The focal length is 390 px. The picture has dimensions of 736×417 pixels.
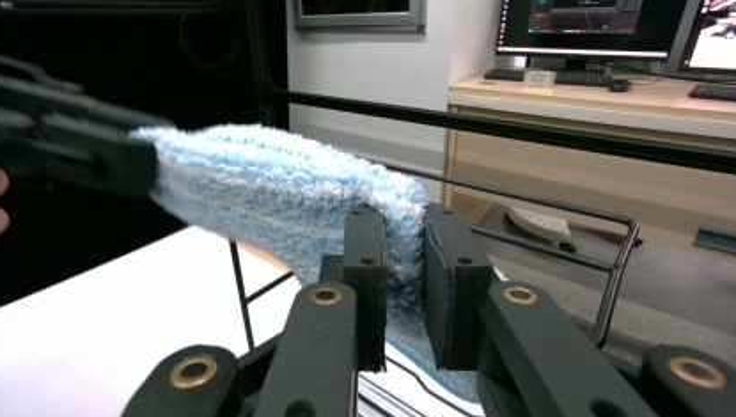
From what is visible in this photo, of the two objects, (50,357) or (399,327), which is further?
(50,357)

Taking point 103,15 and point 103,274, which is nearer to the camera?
point 103,274

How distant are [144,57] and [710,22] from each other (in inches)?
73.38

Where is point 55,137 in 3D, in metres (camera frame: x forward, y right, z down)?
(0.145, -0.119, -0.027)

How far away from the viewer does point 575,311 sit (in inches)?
55.55

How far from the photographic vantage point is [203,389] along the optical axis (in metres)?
0.050

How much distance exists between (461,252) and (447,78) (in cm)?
142.8

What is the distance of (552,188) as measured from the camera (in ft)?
4.482

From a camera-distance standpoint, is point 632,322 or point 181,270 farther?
point 632,322

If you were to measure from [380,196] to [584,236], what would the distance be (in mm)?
2067

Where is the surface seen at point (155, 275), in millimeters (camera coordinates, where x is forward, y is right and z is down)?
(600, -335, 106)

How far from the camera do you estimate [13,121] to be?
14.0cm

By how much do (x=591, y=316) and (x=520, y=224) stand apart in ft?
1.889

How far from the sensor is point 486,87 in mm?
1389

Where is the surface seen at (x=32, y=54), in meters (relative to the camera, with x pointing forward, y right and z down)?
(1.103, -0.973, -0.448)

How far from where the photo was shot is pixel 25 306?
0.537 meters

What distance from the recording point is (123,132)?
6.38 inches

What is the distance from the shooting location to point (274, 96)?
1.566 meters

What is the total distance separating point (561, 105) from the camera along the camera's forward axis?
46.99 inches

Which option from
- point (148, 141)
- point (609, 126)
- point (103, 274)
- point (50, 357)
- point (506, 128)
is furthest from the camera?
point (609, 126)

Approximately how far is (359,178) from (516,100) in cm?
130.3

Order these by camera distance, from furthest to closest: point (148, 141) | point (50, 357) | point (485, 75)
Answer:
point (485, 75) > point (50, 357) > point (148, 141)

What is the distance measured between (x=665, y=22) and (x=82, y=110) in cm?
170.2
